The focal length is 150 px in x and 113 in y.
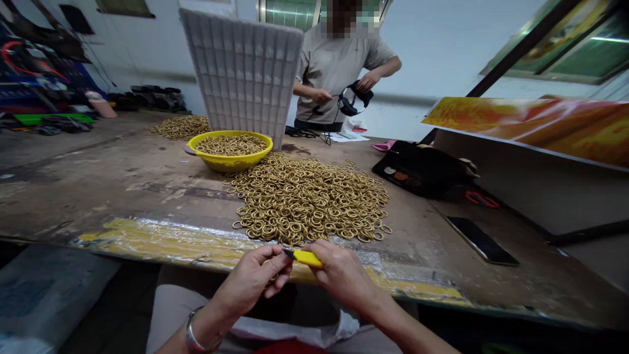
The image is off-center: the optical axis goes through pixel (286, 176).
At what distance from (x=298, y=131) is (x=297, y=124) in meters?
0.202

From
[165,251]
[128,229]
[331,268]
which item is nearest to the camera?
[331,268]

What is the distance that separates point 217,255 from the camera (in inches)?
13.21

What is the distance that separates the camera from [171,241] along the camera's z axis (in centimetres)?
35.4

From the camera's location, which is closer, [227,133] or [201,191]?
[201,191]

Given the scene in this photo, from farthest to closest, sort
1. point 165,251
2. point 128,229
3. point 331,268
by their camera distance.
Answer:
point 128,229
point 165,251
point 331,268

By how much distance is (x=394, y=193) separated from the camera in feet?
1.956

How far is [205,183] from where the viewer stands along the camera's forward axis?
0.546 meters

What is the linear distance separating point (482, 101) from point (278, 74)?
0.725 metres

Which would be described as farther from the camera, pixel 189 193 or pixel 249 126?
pixel 249 126

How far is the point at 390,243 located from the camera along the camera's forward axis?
405 millimetres

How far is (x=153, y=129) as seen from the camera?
0.917 meters

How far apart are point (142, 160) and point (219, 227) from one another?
22.09 inches

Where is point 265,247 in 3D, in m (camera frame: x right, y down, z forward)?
(-0.035, 0.157, 0.255)

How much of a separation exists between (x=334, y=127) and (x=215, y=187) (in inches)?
43.34

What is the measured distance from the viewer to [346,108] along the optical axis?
787mm

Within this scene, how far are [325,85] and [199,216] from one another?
115.7cm

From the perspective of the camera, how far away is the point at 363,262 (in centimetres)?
35.3

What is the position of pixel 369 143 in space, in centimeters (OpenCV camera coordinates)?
(57.7, -30.3, 106.3)

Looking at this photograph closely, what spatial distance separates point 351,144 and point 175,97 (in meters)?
2.380

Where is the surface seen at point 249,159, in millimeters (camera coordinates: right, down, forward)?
(-135, -85, 562)

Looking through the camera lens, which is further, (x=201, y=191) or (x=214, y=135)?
(x=214, y=135)

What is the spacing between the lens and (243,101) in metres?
0.628
